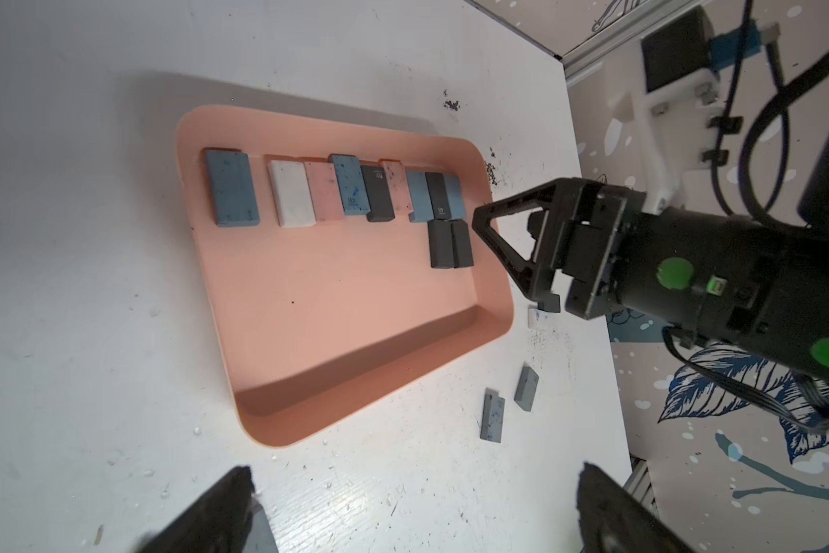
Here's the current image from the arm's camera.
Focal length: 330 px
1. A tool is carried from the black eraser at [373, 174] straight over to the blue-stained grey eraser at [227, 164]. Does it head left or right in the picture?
left
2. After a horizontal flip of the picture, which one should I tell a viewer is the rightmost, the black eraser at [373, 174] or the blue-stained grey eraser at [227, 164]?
the blue-stained grey eraser
